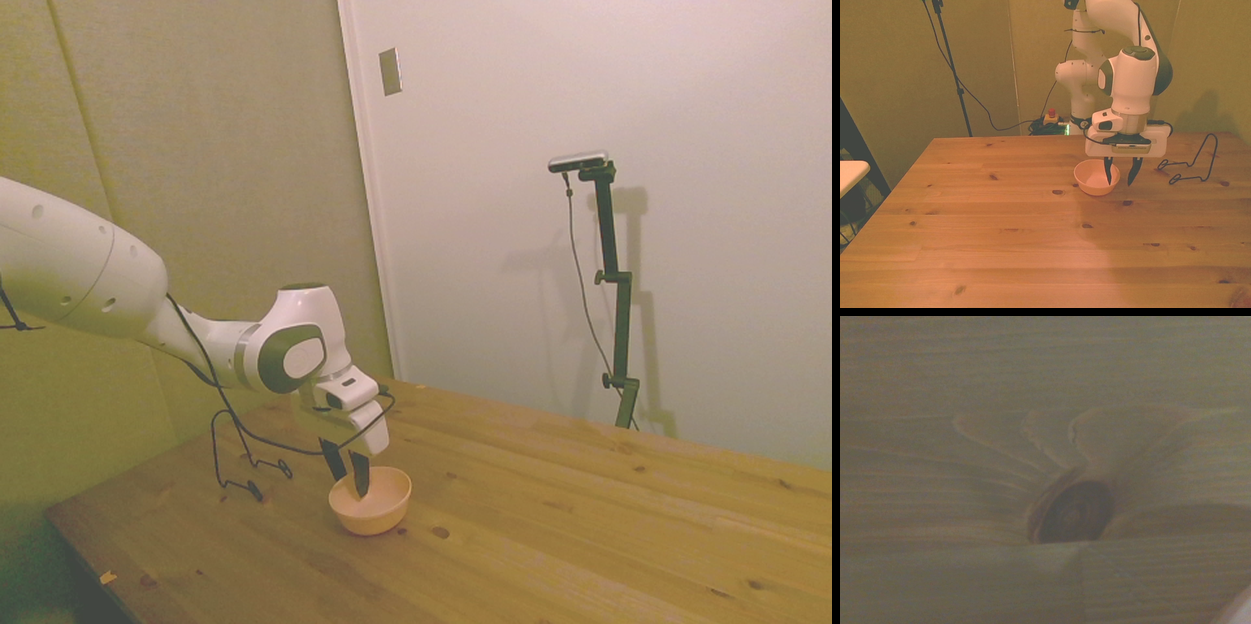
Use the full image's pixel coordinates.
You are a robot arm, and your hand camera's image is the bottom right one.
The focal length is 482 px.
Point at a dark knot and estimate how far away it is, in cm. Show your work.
Pixel: (1072, 512)
Edges: (1045, 513), (1113, 510)
Size in the image = √((1113 − 1045)² + (513 − 510)²) = 68 px
Actual size ≈ 2.3 cm
Depth = focal length × actual size / size in the image = 482 × 2.3 / 68 = 16.3 cm
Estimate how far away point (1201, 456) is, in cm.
17.1
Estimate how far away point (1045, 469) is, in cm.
16.9
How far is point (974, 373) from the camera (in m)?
0.172
